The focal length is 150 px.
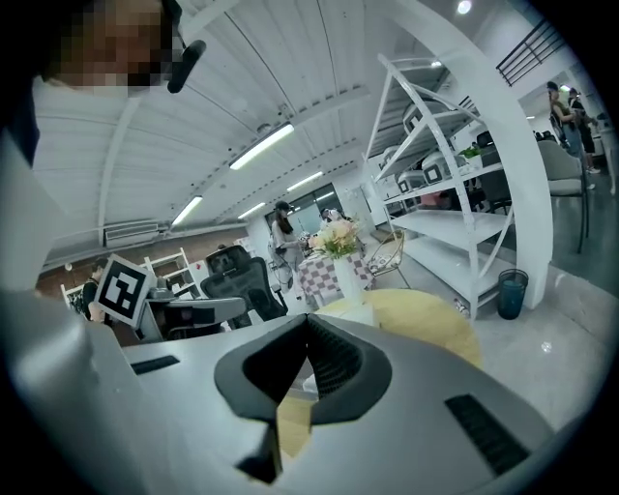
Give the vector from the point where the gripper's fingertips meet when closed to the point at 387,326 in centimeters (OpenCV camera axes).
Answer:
(24.9, 19.8, 27.3)

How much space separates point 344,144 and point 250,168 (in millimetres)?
2686

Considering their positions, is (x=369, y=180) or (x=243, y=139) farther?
(x=369, y=180)

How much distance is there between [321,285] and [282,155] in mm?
3084

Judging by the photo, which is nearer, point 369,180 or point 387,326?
point 387,326

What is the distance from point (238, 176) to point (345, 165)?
3798 mm

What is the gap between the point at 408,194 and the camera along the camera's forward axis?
4.449ft

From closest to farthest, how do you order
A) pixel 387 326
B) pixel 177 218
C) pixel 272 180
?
pixel 387 326, pixel 177 218, pixel 272 180

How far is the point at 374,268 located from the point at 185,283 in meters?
4.794

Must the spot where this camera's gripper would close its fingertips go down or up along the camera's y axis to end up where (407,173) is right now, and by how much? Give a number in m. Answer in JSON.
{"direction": "up", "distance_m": 0.901}

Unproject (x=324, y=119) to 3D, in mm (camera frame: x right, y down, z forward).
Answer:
(319, -2419, 2311)

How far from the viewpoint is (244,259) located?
107.6 centimetres

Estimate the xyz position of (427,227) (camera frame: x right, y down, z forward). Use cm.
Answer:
(131.8, -18.3, 135.2)

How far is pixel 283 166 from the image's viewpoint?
12.031 ft

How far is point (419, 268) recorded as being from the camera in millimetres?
1727

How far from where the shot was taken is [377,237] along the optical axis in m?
4.158

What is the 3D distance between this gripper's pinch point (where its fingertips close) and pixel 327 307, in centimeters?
58.3

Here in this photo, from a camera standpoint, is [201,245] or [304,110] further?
[201,245]

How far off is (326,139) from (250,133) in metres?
1.878

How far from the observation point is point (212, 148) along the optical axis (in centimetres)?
189.4

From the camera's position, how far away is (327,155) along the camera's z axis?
12.536 ft

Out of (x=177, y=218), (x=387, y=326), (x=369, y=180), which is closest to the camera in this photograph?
(x=387, y=326)

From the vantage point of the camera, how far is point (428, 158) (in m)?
0.977

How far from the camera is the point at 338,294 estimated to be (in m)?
2.123

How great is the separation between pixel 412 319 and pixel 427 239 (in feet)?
8.243

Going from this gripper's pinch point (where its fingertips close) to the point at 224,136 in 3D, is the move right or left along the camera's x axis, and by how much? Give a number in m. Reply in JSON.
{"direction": "left", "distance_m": 1.293}

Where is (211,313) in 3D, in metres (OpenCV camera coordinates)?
(-0.121, 0.087, 0.153)
